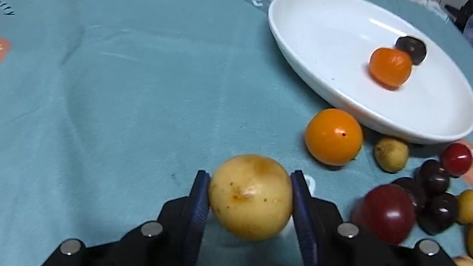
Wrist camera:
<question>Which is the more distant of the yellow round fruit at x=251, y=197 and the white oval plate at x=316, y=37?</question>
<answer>That's the white oval plate.</answer>
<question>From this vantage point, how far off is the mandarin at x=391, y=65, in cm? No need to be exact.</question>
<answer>It's roughly 24cm from the lens.</answer>
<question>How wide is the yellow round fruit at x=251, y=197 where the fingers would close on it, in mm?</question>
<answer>That'd be about 33mm.</answer>
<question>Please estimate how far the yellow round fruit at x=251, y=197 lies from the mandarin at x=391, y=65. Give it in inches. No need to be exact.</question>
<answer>I get 8in.</answer>
